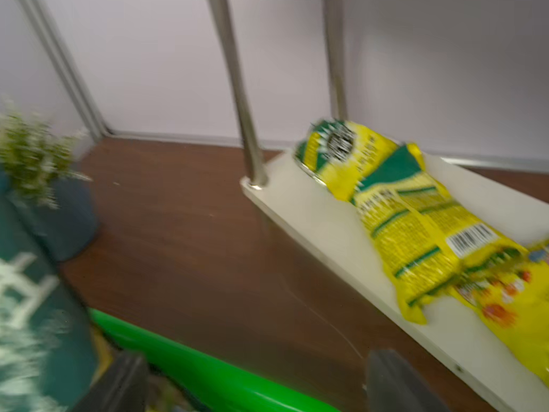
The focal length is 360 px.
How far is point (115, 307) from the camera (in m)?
0.47
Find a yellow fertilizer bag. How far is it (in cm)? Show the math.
Pixel: (433, 241)
Endpoints: (379, 165), (459, 277)
Apparent size = sqrt((459 - 379)^2 + (277 - 165)^2) = 138 px
Real size: about 12.3 cm
Depth = focal length * real size / apparent size = 360 * 12.3 / 138 = 32.1 cm
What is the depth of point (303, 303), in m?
0.41
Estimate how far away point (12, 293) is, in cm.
17.1
